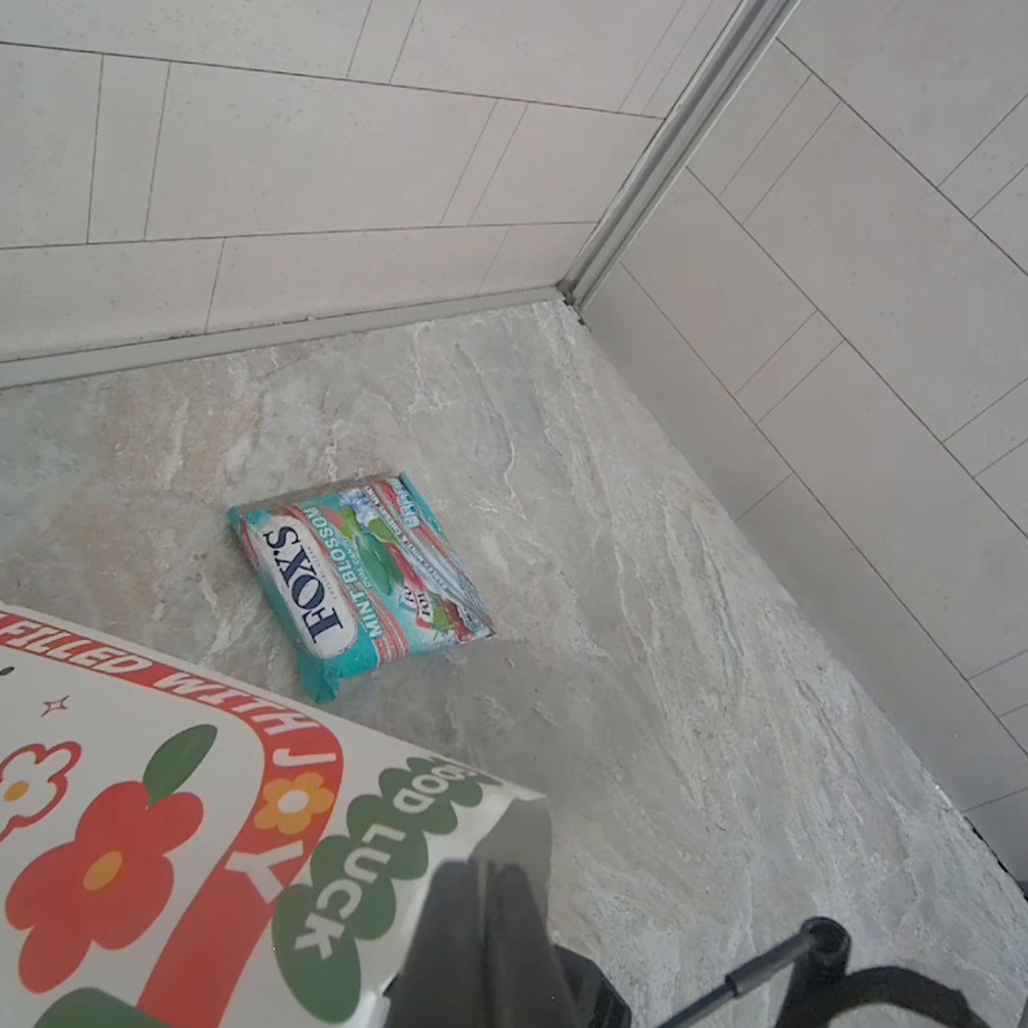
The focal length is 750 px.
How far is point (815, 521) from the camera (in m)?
0.785
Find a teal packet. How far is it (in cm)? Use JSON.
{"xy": [372, 595], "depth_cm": 51.4}
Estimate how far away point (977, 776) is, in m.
0.726
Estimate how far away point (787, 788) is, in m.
0.585
